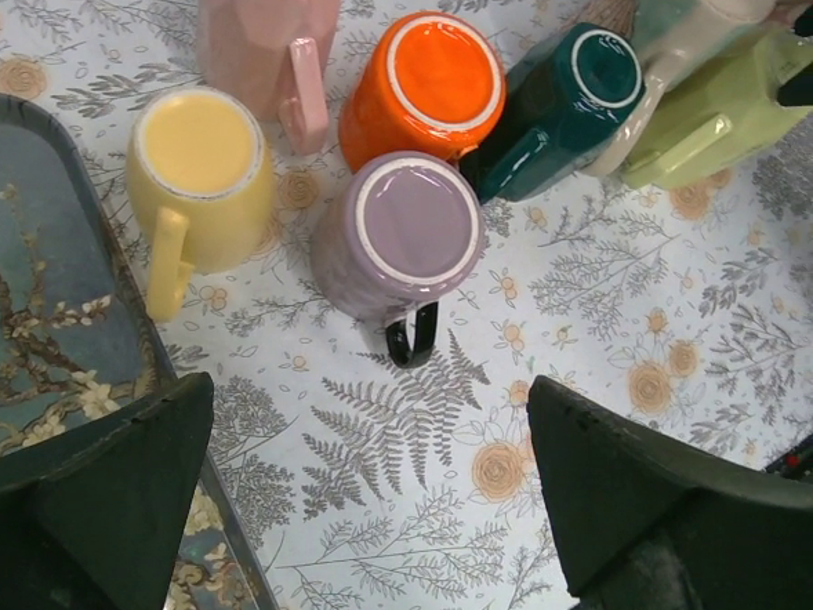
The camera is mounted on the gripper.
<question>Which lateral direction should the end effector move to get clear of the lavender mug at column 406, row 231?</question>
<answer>Left.</answer>
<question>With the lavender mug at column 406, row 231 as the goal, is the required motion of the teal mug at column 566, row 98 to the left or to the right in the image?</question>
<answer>Left.</answer>
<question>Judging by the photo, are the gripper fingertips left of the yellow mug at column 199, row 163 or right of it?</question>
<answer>Right.</answer>
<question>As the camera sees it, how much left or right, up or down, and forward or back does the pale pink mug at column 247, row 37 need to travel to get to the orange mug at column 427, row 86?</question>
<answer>0.096 m to the right, then 0.016 m down, then 0.022 m forward.</answer>
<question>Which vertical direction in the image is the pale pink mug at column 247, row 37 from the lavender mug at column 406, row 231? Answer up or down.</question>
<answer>Up.</answer>
